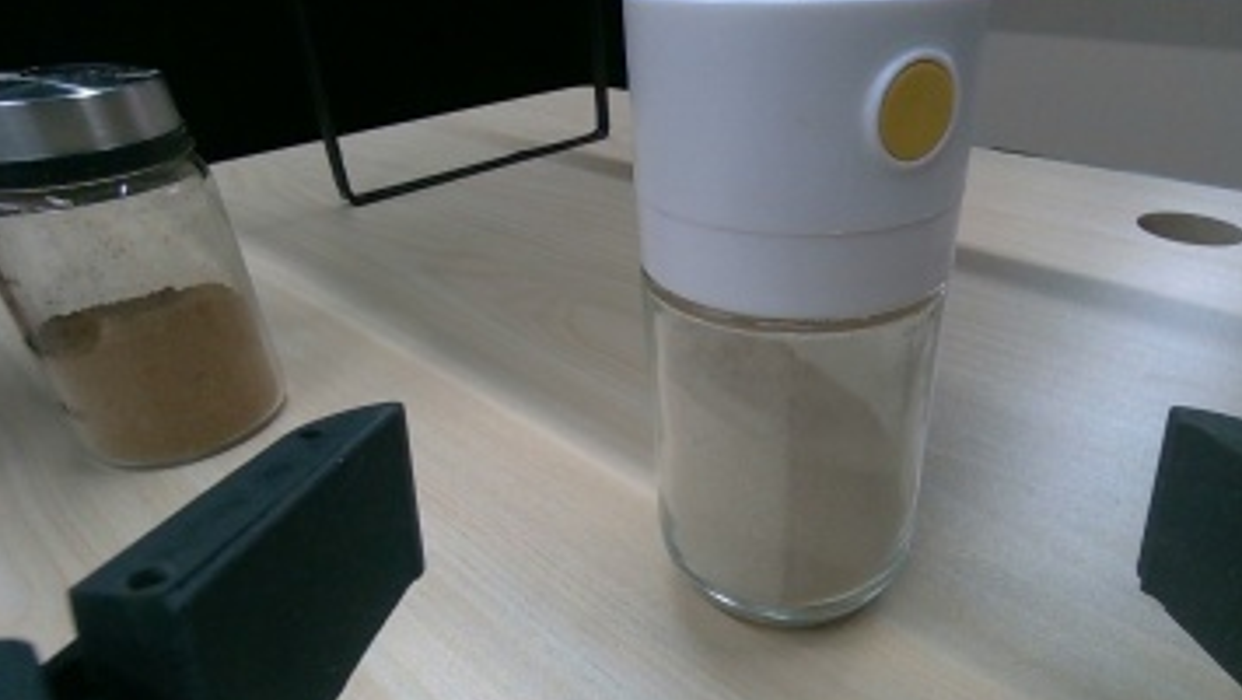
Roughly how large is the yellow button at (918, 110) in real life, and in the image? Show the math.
Real size: about 1.5 cm
Edges: (918, 61), (918, 155)
Apparent size = 155 - 61 = 94 px
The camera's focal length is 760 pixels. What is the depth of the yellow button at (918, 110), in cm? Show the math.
Distance = focal length * real size / apparent size = 760 * 1.5 / 94 = 12.1 cm
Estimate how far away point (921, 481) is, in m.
0.235
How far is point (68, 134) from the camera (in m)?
0.205
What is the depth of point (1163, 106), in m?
1.358
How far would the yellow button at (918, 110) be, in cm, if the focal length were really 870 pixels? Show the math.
Distance = focal length * real size / apparent size = 870 * 1.5 / 94 = 13.9 cm
